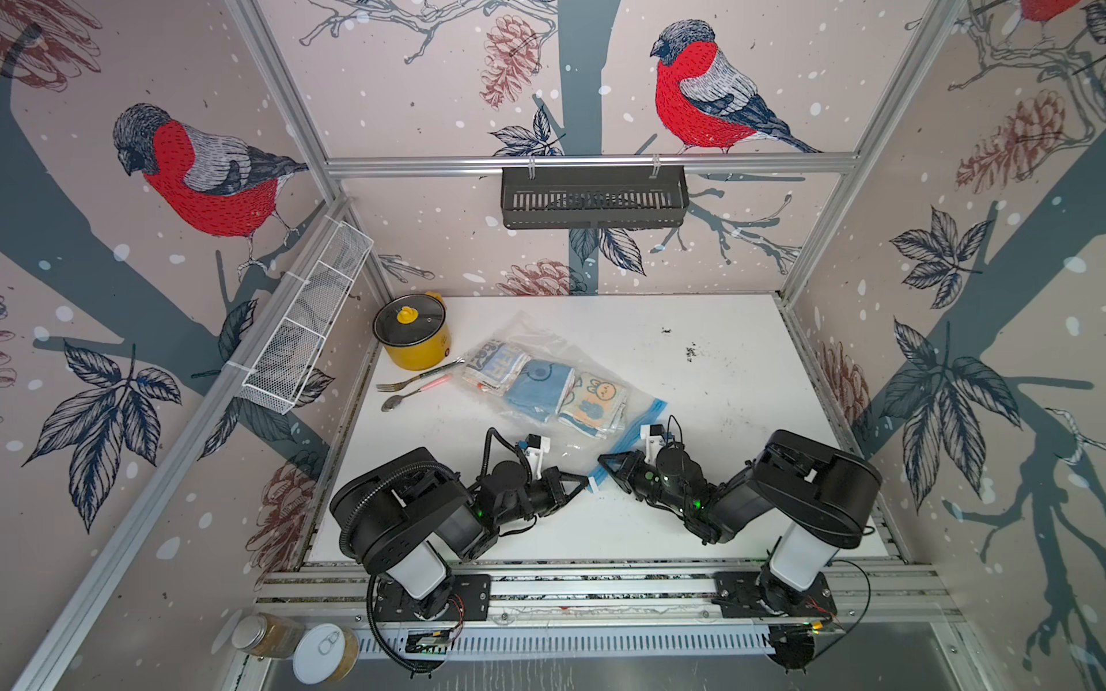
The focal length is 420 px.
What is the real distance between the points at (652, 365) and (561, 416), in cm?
28.8
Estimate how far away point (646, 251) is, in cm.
117.0
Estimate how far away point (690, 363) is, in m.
1.083
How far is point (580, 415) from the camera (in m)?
0.959
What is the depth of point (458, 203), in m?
1.035
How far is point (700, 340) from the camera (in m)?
1.136
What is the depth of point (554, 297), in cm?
126.1
